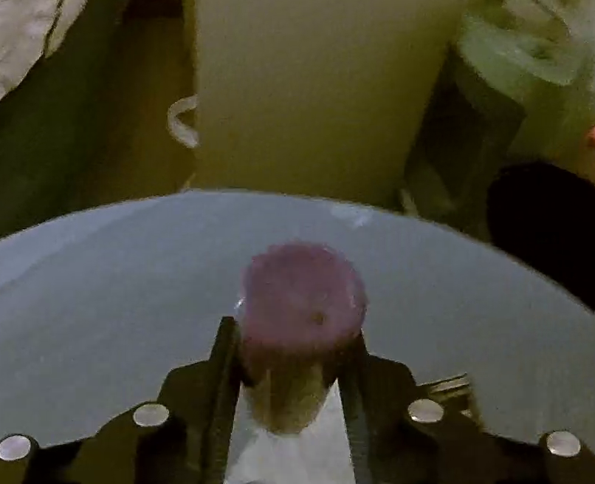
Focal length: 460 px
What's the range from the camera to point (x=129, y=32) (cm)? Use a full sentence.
Point (x=129, y=32) appears at a camera distance of 141.8 centimetres.
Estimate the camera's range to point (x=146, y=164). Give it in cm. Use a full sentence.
Judging by eye, point (x=146, y=164) is 101.9 centimetres from the camera.
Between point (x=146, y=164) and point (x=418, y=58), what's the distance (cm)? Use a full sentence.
Point (x=146, y=164) and point (x=418, y=58) are 67.2 centimetres apart.
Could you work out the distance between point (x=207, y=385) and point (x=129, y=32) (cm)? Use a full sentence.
The 3D distance between point (x=207, y=385) and point (x=129, y=32) comes to 164.0 centimetres.
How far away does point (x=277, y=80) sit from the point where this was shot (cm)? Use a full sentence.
Point (x=277, y=80) sits 62.2 centimetres from the camera.
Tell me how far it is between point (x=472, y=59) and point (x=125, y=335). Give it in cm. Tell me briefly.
Straight-line distance, point (x=472, y=59) to point (x=125, y=335): 50.5 centimetres.
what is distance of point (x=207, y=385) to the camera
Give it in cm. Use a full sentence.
The depth of point (x=207, y=385) is 8.9 centimetres.
